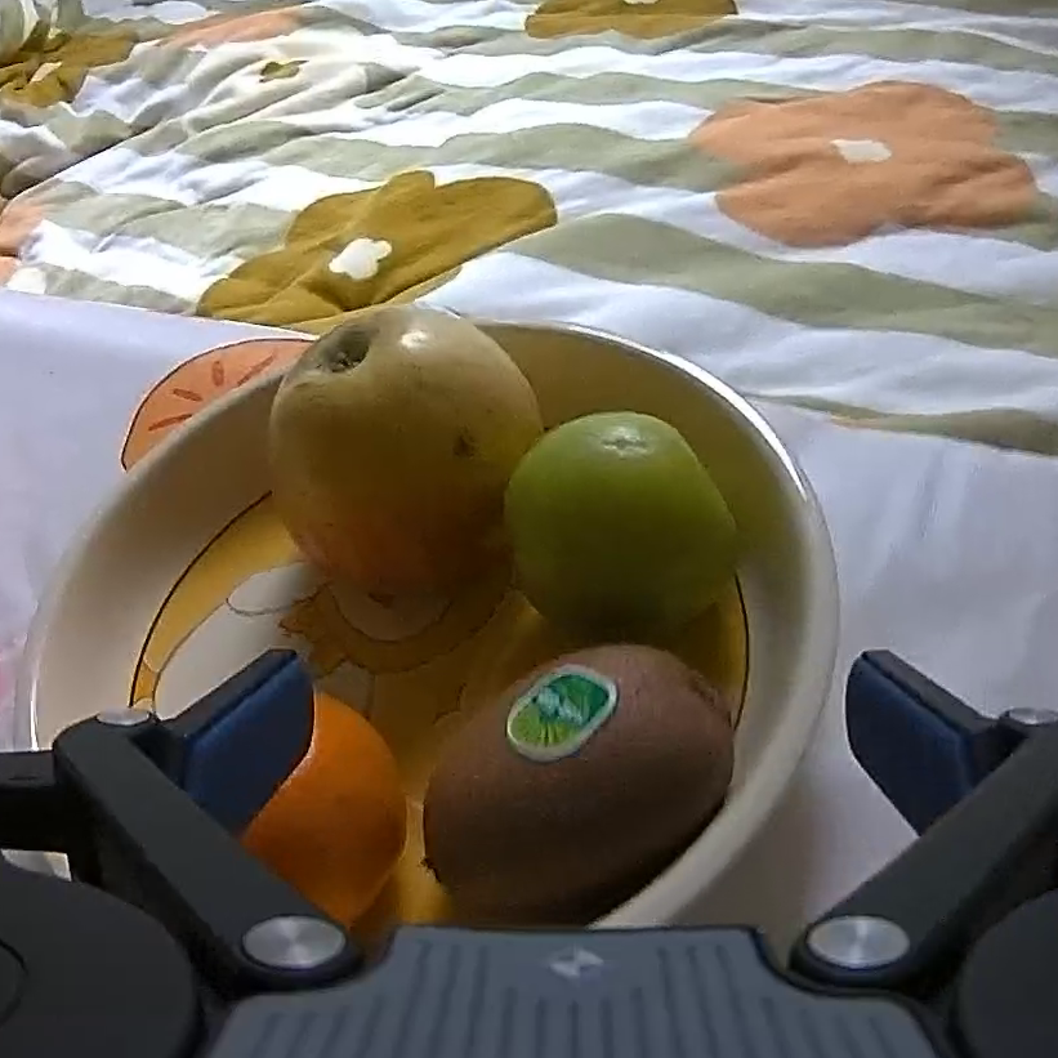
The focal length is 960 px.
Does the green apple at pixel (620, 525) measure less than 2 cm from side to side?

no

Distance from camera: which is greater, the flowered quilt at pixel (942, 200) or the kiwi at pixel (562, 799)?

the flowered quilt

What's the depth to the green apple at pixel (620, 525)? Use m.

0.202 m

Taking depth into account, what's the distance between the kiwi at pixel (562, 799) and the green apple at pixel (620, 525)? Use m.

0.061 m

